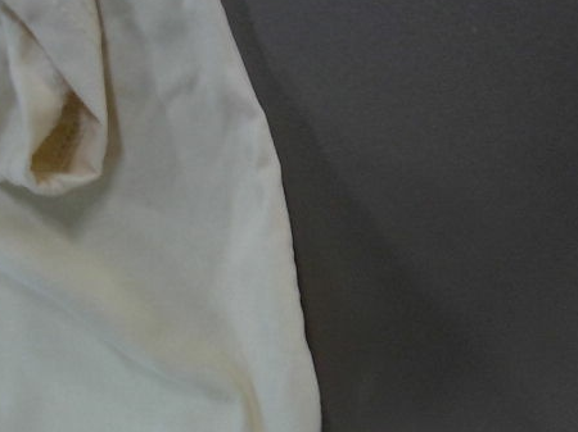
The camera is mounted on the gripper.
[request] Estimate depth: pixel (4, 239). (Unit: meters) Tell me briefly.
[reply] Maybe 0.192 m.
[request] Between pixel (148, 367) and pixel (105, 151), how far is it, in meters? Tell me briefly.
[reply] Around 0.074 m.
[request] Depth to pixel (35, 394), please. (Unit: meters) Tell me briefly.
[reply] Maybe 0.209 m.
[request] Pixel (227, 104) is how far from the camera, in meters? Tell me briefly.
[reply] Approximately 0.181 m.
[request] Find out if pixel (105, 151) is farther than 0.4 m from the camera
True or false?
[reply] False.
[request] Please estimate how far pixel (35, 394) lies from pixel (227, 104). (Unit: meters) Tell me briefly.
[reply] It's about 0.126 m.
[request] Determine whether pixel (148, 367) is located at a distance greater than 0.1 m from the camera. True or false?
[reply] True.
